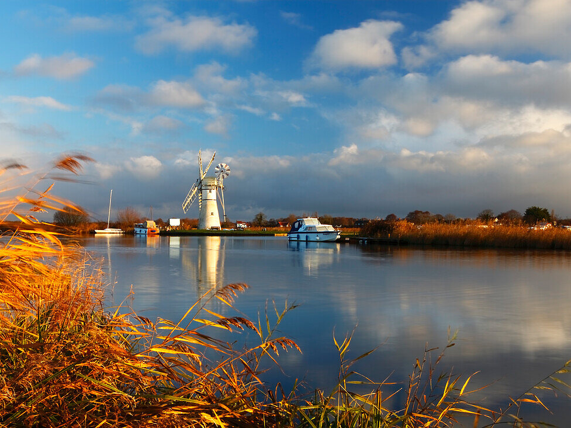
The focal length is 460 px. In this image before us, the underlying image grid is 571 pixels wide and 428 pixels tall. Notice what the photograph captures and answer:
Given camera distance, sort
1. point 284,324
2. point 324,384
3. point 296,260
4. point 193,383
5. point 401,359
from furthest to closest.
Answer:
1. point 296,260
2. point 284,324
3. point 401,359
4. point 324,384
5. point 193,383

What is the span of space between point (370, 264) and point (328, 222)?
54.4m

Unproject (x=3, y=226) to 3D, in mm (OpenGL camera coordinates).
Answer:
(-1551, -68, -2519)

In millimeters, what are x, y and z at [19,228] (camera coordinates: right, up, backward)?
(-1462, -78, -2517)

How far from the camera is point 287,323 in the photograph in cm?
597

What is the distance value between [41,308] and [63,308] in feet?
1.45

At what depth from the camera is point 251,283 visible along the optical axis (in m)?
10.3

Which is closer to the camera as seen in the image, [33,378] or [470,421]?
[33,378]

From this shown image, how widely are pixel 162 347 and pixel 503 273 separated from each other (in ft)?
39.6

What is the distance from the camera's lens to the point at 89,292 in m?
3.83

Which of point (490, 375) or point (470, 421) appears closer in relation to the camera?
point (470, 421)

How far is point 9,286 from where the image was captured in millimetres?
2236

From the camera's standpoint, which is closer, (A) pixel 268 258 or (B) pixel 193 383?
(B) pixel 193 383

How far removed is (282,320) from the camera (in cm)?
614

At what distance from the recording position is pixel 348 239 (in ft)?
128

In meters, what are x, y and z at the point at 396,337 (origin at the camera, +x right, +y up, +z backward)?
(1.26, -1.41, -5.31)

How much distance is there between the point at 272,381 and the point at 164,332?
1.47m

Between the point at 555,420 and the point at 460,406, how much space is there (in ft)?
1.95

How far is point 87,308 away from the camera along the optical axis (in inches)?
137

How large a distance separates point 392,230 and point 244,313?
96.4ft

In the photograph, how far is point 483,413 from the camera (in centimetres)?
317

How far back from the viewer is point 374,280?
11.2 meters

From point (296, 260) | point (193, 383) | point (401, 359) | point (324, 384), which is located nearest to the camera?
point (193, 383)
